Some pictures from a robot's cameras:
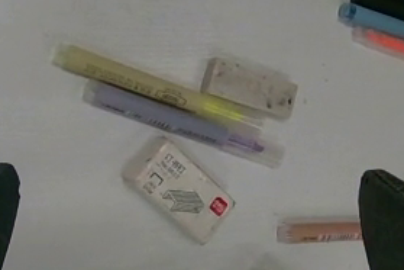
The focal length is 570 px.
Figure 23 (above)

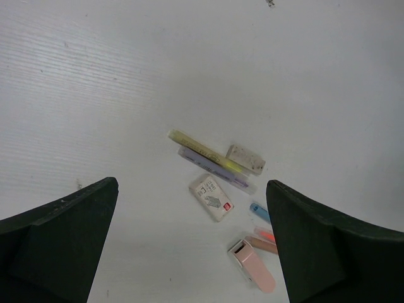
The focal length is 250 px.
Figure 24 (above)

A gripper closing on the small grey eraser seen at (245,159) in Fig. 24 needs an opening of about 2.4 centimeters.
